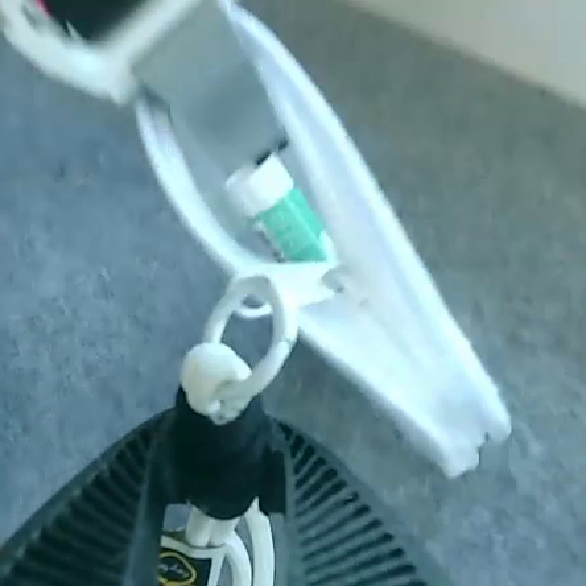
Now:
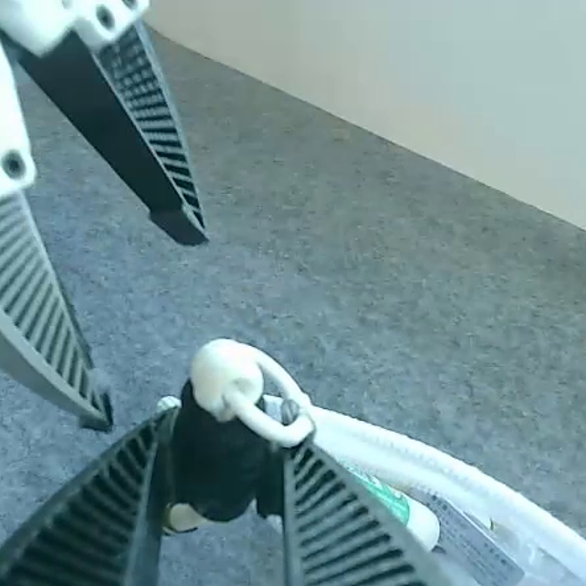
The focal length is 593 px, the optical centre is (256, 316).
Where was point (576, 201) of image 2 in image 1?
out of view
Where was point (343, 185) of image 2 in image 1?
[495, 151]
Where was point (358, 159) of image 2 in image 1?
[515, 115]
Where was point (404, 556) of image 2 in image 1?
on the gripper
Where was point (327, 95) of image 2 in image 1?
[479, 33]
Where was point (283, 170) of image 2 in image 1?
[417, 132]
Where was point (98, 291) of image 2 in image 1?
[187, 284]
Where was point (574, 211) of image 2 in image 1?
out of view
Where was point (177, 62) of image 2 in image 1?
out of view
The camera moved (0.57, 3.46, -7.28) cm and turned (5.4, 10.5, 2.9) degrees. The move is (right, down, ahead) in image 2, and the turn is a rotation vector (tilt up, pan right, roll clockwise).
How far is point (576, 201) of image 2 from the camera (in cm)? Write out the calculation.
Match in image 1: out of view, so can't triangulate
Estimated depth ~ 50.9 cm
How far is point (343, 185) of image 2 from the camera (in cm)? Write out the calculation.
Match in image 1: (495, 151)
Lens distortion: small
Without the rotation = (495, 151) rotated by (-5.4, -10.5, -2.9) degrees = (366, 209)
Parallax in y = 209 - 185 = 24 px
Pixels from centre = 209 - 316 = -107 px
Depth = (focal length * move down - pixels from centre * move ahead) / parallax = (593 * 3.46 - (-107) * (-7.28)) / 24 = (2051.78 - 778.96) / 24 = 1272.82 / 24 = 53.0 cm
